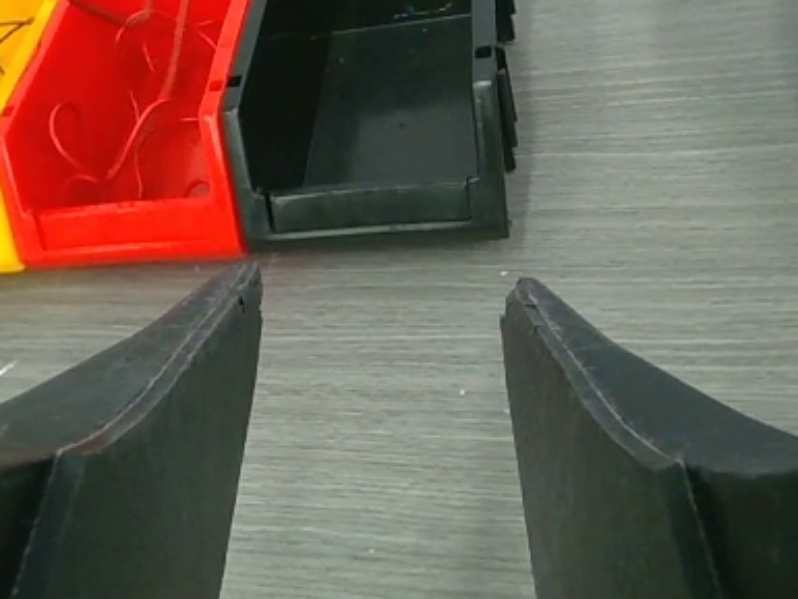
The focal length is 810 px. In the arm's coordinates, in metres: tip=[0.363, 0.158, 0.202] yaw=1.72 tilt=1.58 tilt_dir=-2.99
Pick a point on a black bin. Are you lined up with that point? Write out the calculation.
Black bin: pixel (369, 208)
Going straight down, the gripper lands at: (525, 572)
Error right in the image ≈ -0.047 m
Error up in the image ≈ 0.140 m
Image right, in the arm's axes = (cos(yaw), sin(yaw)) = (cos(1.72), sin(1.72)) = (-0.149, 0.989)
Image up, in the arm's axes = (-sin(yaw), cos(yaw)) = (-0.989, -0.149)
Move = error right × image right + error up × image up = -0.047 × (-0.149, 0.989) + 0.140 × (-0.989, -0.149) = (-0.131, -0.067) m
New position = tip + move = (0.363, 0.158) + (-0.131, -0.067) = (0.232, 0.091) m
Length of the move = √((-0.131)² + (-0.067)²) = 0.147 m
Lined up (within 0.02 m)? 0.147 ≥ 0.02, so no
